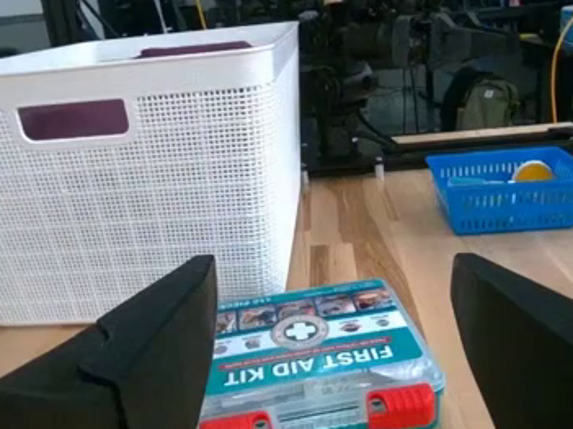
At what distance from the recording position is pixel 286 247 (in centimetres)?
49.2

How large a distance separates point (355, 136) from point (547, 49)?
2.16 metres

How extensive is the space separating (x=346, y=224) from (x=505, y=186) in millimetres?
174

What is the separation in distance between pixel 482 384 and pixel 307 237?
483 millimetres

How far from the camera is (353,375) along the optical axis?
299 mm

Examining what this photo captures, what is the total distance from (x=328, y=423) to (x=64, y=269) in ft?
0.86

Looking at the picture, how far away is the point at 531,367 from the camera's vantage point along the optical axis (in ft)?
0.26

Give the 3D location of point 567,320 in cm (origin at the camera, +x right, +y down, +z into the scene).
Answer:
(4.0, 1.5, 7.6)

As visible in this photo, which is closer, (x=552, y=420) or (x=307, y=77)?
(x=552, y=420)

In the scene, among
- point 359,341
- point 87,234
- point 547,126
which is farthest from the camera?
point 547,126

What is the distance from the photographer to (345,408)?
0.956ft

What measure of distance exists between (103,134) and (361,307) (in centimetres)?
22.0

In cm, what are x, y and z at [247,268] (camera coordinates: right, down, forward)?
(-3.1, 4.2, 42.6)

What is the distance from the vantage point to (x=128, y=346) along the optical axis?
6.9cm

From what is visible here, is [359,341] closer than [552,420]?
No

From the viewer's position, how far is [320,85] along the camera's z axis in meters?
0.71

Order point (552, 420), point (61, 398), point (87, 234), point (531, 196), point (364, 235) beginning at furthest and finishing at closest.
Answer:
point (364, 235)
point (531, 196)
point (87, 234)
point (552, 420)
point (61, 398)

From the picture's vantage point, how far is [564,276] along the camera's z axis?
45.8 centimetres

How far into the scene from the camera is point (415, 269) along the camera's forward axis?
494 millimetres

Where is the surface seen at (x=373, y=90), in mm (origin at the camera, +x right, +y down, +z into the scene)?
(118, -169, 715)

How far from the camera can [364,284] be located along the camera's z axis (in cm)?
38.6

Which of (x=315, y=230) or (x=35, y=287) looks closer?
(x=35, y=287)

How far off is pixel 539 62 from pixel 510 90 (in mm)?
916
